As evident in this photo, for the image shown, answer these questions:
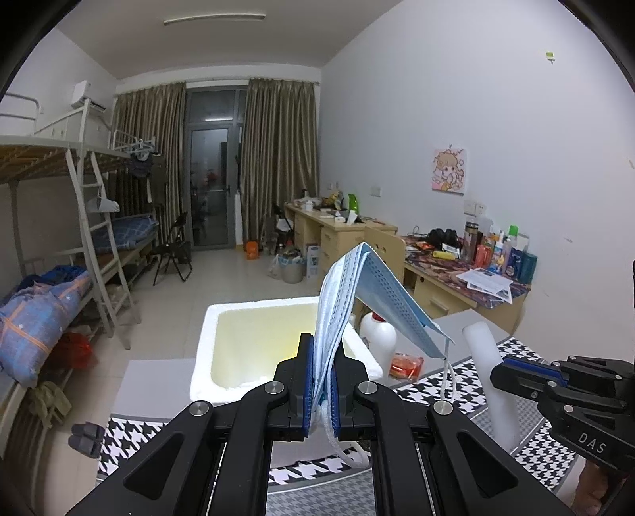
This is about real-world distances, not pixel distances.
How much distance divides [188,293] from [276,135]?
8.511 ft

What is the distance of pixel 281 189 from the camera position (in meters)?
3.515

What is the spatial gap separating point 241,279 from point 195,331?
1030mm

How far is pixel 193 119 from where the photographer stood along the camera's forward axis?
2798 millimetres

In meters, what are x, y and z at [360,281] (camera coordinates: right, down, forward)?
(0.023, 0.003, 0.135)

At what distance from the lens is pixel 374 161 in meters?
2.183

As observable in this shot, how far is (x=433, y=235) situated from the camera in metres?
1.320

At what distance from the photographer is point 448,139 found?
129.4 centimetres

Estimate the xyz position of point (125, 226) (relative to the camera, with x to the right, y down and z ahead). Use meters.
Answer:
(-2.549, -0.666, 2.426)

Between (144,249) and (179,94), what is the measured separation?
7.742 ft

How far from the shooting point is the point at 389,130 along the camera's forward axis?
187.3cm

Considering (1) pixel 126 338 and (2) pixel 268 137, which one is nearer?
(1) pixel 126 338

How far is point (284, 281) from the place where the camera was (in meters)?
2.659

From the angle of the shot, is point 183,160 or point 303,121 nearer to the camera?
point 183,160

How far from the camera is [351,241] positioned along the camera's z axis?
1.850m

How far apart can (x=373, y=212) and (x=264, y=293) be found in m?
1.340

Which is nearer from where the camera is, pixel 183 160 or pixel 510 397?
pixel 510 397

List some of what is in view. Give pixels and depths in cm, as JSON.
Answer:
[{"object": "folded blue face mask", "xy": [373, 294], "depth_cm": 13.9}, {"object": "tube", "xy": [486, 357], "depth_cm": 14.0}, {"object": "white foam box", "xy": [254, 345], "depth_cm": 33.5}]
